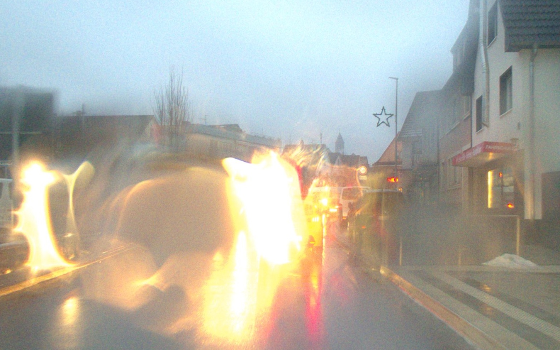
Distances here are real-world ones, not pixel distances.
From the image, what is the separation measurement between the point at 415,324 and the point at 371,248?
1186 centimetres

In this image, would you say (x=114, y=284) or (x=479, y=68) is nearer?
(x=114, y=284)

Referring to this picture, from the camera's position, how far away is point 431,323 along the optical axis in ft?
25.4

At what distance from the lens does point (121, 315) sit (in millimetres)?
8195

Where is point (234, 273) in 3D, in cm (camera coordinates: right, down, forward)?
(-90, 187, 1242)

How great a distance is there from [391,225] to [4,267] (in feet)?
37.9

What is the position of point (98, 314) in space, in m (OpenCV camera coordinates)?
(-2.37, 1.74, 8.29)

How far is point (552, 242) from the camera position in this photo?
1739cm

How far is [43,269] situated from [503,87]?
15338 millimetres

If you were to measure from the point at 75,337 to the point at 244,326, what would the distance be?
188 cm

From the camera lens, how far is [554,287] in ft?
31.2

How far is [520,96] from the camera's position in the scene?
59.9 feet

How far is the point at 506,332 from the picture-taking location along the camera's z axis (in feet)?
20.6

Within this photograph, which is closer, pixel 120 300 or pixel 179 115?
pixel 120 300

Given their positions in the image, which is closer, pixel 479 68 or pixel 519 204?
pixel 519 204

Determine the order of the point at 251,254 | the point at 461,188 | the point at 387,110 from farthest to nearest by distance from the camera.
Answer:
1. the point at 387,110
2. the point at 461,188
3. the point at 251,254

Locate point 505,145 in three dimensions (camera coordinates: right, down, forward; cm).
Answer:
(694, -87, 1882)

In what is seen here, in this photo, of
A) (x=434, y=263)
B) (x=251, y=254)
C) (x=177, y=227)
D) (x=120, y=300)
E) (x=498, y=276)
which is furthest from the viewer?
(x=177, y=227)

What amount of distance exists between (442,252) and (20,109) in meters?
11.9

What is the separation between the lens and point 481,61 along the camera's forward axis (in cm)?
2466

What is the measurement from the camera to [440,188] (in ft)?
124

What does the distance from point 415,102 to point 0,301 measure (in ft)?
184

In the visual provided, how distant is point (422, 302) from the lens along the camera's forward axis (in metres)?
8.98
